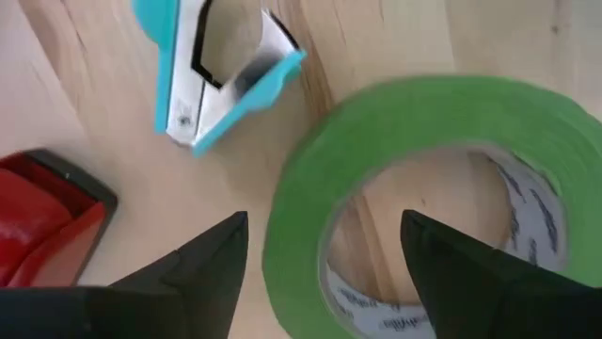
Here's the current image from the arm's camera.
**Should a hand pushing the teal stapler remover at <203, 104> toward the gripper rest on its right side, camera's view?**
no

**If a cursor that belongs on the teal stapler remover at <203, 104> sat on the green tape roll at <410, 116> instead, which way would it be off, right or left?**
right

